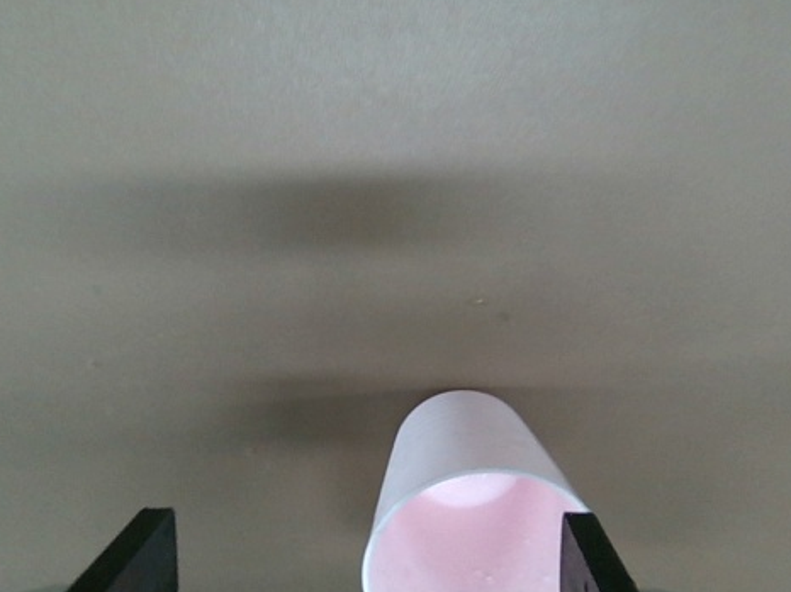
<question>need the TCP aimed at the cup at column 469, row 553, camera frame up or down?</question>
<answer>down</answer>
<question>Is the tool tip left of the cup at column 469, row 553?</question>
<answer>yes</answer>
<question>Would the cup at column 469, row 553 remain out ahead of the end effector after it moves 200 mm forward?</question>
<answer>no</answer>
